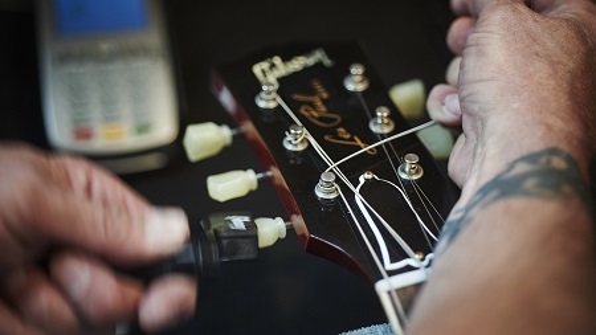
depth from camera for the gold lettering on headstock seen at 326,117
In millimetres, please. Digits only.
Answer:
665
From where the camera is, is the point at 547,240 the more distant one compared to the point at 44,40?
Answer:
Nope.
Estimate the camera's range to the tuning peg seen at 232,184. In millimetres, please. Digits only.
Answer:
651
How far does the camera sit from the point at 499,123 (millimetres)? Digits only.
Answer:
574
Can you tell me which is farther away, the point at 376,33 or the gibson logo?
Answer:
point at 376,33
